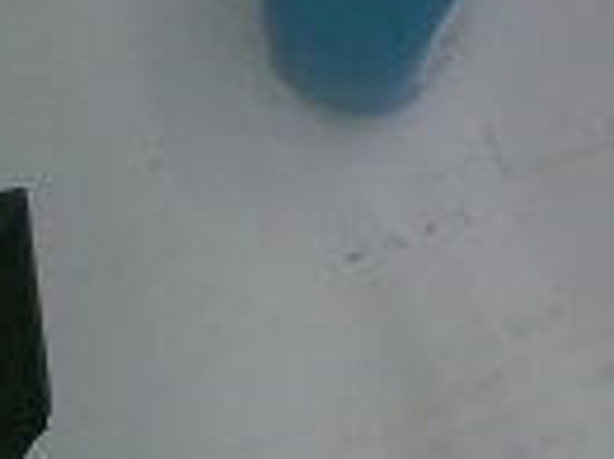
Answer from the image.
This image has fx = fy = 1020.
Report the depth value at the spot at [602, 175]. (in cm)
The camera sees the spot at [602, 175] at a depth of 26.8 centimeters.
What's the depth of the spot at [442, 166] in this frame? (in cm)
The spot at [442, 166] is at a depth of 27.0 centimeters.
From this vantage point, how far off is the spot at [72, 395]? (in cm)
The distance between the camera and the spot at [72, 395] comes out to 26.8 centimeters.
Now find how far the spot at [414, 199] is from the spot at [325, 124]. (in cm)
The direct distance between the spot at [325, 124] and the spot at [414, 199] works out to 3.1 centimeters.
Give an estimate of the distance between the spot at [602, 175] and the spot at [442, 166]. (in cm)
The distance separating the spot at [602, 175] and the spot at [442, 166] is roughly 4.3 centimeters.
